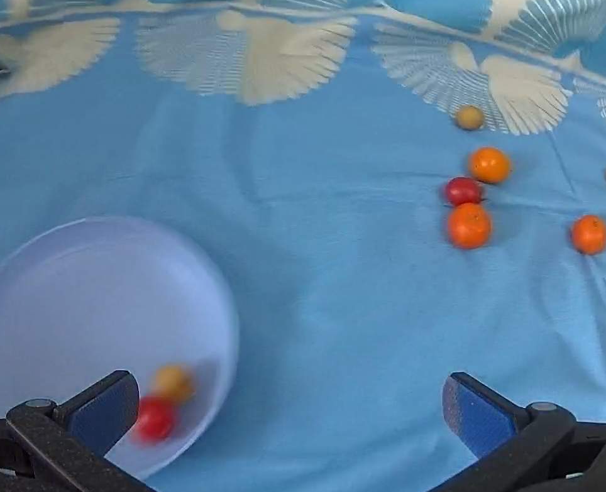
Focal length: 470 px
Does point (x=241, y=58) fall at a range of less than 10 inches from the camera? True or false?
False.
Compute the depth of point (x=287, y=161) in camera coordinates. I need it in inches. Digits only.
16.0
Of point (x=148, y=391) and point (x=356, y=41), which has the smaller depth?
point (x=148, y=391)
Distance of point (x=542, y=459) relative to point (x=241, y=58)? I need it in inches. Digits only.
18.3
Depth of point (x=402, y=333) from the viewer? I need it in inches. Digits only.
13.0
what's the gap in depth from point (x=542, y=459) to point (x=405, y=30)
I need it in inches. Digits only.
16.2
